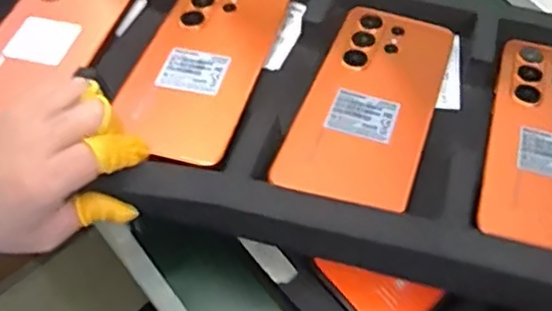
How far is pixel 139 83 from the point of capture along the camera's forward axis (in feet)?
1.29

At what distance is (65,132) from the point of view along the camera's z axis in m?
0.32

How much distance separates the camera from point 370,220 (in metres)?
0.31

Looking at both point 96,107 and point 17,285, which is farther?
point 17,285

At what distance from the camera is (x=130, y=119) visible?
0.38 metres

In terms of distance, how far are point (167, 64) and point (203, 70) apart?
2.4 cm

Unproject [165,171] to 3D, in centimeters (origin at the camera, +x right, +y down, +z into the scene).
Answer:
(-6.0, 0.8, 34.2)

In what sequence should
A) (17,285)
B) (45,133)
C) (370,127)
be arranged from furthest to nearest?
(17,285) → (370,127) → (45,133)

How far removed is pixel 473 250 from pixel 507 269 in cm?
1.8

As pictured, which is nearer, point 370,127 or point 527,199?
point 527,199

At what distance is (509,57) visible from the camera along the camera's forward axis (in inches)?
15.99

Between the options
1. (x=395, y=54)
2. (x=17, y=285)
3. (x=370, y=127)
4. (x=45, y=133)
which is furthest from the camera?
(x=17, y=285)

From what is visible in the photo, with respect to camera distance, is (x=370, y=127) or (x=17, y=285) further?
(x=17, y=285)

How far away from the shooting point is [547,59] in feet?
1.32

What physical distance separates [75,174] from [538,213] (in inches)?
9.51

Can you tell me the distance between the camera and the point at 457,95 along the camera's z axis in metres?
0.40

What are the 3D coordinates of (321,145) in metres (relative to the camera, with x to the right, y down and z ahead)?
(0.027, -0.006, 0.360)

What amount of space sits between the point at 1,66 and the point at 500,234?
12.78 inches

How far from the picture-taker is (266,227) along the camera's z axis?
32.6cm

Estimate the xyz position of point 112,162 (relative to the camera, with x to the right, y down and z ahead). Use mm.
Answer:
(-83, 3, 322)

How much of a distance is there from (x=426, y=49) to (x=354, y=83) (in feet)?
0.21

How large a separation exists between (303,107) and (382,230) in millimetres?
102

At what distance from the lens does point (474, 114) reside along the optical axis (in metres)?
0.38
